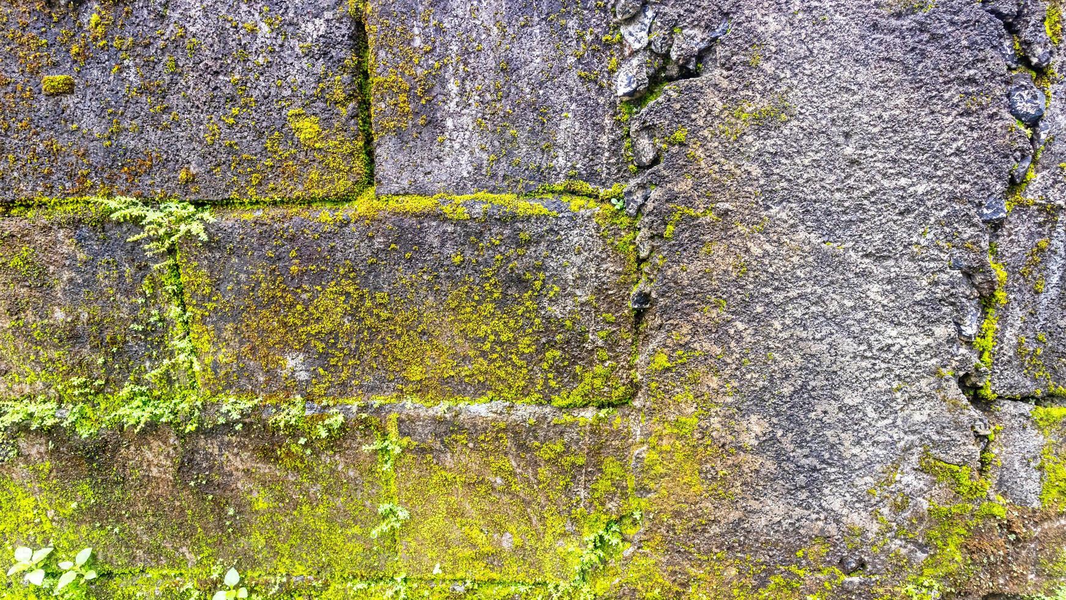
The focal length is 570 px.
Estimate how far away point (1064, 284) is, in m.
0.422
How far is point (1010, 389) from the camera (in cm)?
43.1
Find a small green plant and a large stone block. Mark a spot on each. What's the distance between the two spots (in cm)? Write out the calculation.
Small green plant: pixel (160, 221), depth ≈ 49.1 cm
Large stone block: pixel (415, 303), depth ≈ 48.9 cm
Offset in the image plane ≈ 23.0 cm
Depth offset = 49.1 − 48.9 = 0.2 cm
Total distance = √(offset in the image plane² + depth offset²) = √(23.0² + 0.2²) = 23.0 cm
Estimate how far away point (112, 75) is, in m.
0.476
